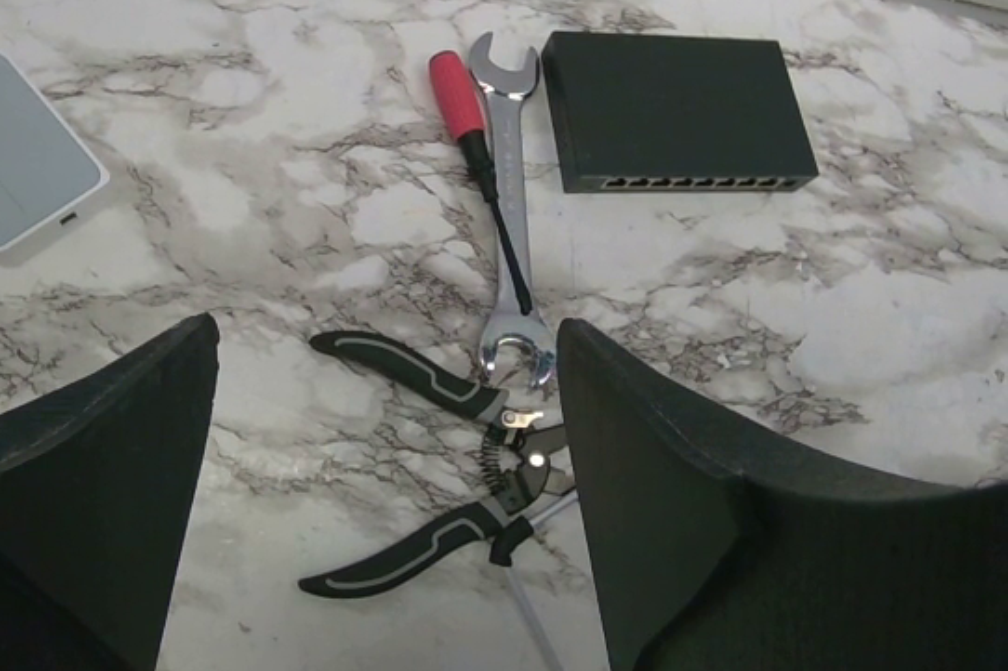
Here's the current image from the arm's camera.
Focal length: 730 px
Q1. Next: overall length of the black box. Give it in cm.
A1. 16.1 cm

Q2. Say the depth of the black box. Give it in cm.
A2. 43.9 cm

